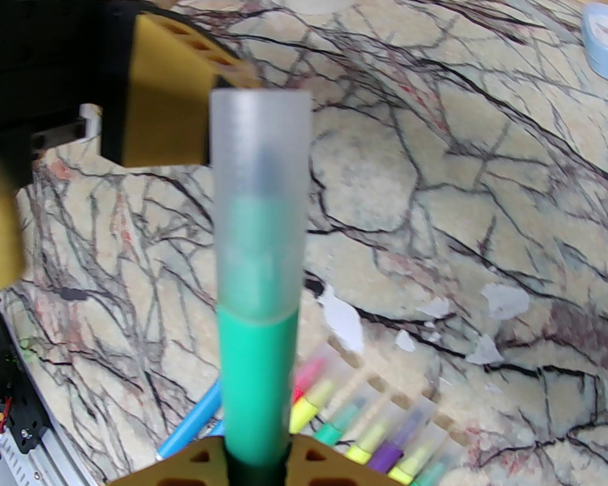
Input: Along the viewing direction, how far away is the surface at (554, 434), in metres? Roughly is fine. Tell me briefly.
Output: From the viewpoint of this photo, the surface at (554, 434) is 0.19 m away.
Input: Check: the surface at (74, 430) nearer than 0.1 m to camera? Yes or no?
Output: No
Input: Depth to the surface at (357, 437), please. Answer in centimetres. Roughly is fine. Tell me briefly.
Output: From the viewpoint of this photo, the surface at (357, 437) is 23 cm away.
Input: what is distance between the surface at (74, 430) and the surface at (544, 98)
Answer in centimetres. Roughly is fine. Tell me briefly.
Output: Between the surface at (74, 430) and the surface at (544, 98), the distance is 53 cm.
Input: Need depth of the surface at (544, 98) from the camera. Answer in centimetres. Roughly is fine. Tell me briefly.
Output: The estimated depth of the surface at (544, 98) from the camera is 27 cm.
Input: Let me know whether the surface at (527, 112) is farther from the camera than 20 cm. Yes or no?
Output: Yes
